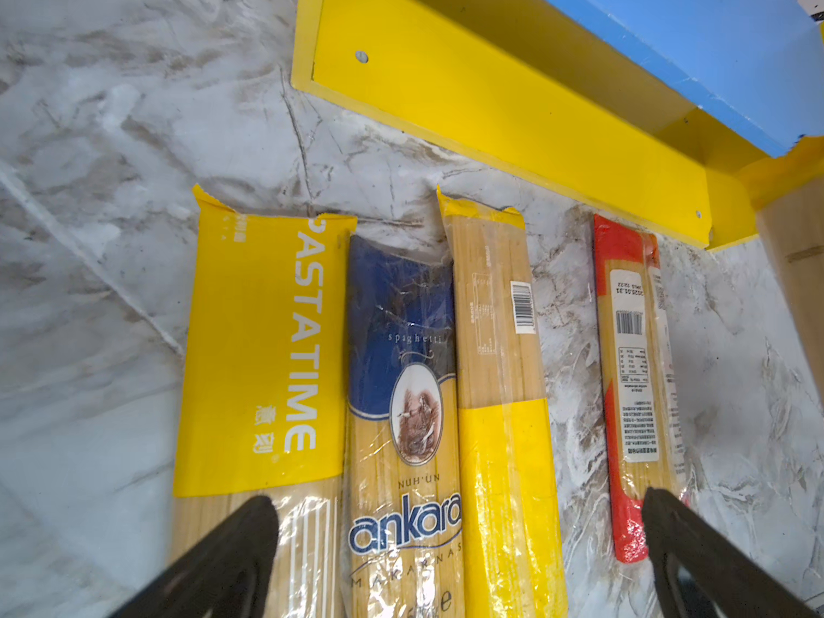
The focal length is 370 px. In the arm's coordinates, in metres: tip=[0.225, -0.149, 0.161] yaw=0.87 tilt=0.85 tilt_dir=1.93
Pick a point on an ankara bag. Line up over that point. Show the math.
Ankara bag: pixel (399, 395)
Where the gripper would land: (345, 461)
Error right in the image ≈ 0.027 m
Error up in the image ≈ 0.033 m
Image right, in the arm's axes = (cos(yaw), sin(yaw)) = (cos(0.87), sin(0.87)) = (0.645, 0.764)
Image up, in the arm's axes = (-sin(yaw), cos(yaw)) = (-0.764, 0.645)
Move = error right × image right + error up × image up = 0.027 × (0.645, 0.764) + 0.033 × (-0.764, 0.645) = (-0.008, 0.042) m
New position = tip + move = (0.225, -0.149) + (-0.008, 0.042) = (0.217, -0.107) m
Length of the move = √((-0.008)² + 0.042²) = 0.043 m
Lined up already (within 0.02 m)? 0.043 ≥ 0.02, so no
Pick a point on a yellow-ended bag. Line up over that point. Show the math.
Yellow-ended bag: pixel (498, 395)
Where the gripper would land: (345, 461)
Error right in the image ≈ 0.101 m
Error up in the image ≈ 0.034 m
Image right, in the arm's axes = (cos(yaw), sin(yaw)) = (cos(0.87), sin(0.87)) = (0.645, 0.764)
Image up, in the arm's axes = (-sin(yaw), cos(yaw)) = (-0.764, 0.645)
Move = error right × image right + error up × image up = 0.101 × (0.645, 0.764) + 0.034 × (-0.764, 0.645) = (0.039, 0.099) m
New position = tip + move = (0.225, -0.149) + (0.039, 0.099) = (0.264, -0.050) m
Length of the move = √(0.039² + 0.099²) = 0.106 m
Lined up already (within 0.02 m)? 0.106 ≥ 0.02, so no
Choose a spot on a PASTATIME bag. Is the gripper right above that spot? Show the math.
PASTATIME bag: pixel (263, 354)
Where the gripper would land: (345, 461)
Error right in the image ≈ -0.047 m
Error up in the image ≈ 0.052 m
Image right, in the arm's axes = (cos(yaw), sin(yaw)) = (cos(0.87), sin(0.87)) = (0.645, 0.764)
Image up, in the arm's axes = (-sin(yaw), cos(yaw)) = (-0.764, 0.645)
Move = error right × image right + error up × image up = -0.047 × (0.645, 0.764) + 0.052 × (-0.764, 0.645) = (-0.070, -0.002) m
New position = tip + move = (0.225, -0.149) + (-0.070, -0.002) = (0.155, -0.151) m
Length of the move = √((-0.070)² + (-0.002)²) = 0.070 m
Lined up (within 0.02 m)? 0.070 ≥ 0.02, so no
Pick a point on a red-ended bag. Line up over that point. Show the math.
Red-ended bag: pixel (635, 371)
Where the gripper would land: (345, 461)
Error right in the image ≈ 0.252 m
Error up in the image ≈ 0.056 m
Image right, in the arm's axes = (cos(yaw), sin(yaw)) = (cos(0.87), sin(0.87)) = (0.645, 0.764)
Image up, in the arm's axes = (-sin(yaw), cos(yaw)) = (-0.764, 0.645)
Move = error right × image right + error up × image up = 0.252 × (0.645, 0.764) + 0.056 × (-0.764, 0.645) = (0.120, 0.229) m
New position = tip + move = (0.225, -0.149) + (0.120, 0.229) = (0.345, 0.080) m
Length of the move = √(0.120² + 0.229²) = 0.259 m
Lined up already (within 0.02 m)? 0.259 ≥ 0.02, so no
